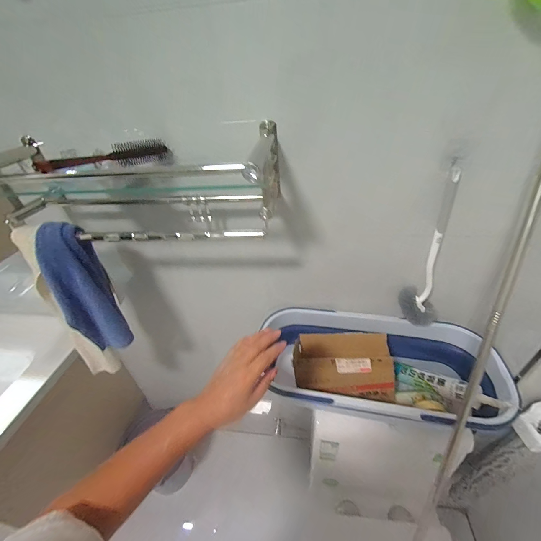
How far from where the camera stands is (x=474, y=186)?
59.6 centimetres

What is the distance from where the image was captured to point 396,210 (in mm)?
693

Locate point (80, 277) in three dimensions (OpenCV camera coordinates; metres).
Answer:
(-0.374, 0.014, 0.523)

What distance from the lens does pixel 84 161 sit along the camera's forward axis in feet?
1.36

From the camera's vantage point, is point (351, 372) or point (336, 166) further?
point (336, 166)

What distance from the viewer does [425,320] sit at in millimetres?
644

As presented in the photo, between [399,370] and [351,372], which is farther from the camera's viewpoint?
[399,370]

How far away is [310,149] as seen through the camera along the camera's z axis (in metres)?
0.67

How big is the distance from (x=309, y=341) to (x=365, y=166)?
48.2 centimetres

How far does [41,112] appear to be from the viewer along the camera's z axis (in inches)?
20.89

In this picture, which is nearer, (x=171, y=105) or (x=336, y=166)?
(x=171, y=105)

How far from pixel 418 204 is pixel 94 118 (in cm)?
86.7

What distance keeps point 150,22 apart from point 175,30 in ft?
0.13

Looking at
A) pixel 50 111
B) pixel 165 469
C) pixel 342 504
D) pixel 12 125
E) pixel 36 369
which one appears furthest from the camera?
pixel 342 504

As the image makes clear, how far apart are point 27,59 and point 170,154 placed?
0.28m

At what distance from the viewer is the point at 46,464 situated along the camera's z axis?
0.90 m

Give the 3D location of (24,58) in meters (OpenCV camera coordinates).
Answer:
(-0.426, -0.367, 0.460)

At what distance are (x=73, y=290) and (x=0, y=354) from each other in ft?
2.18

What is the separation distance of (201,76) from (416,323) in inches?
28.57

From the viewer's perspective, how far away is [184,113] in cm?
50.8

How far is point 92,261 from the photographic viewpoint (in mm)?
540

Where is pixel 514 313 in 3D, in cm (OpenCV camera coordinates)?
(53.2, 9.4, 57.8)

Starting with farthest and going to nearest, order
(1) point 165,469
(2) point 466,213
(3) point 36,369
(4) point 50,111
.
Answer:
(3) point 36,369, (2) point 466,213, (4) point 50,111, (1) point 165,469
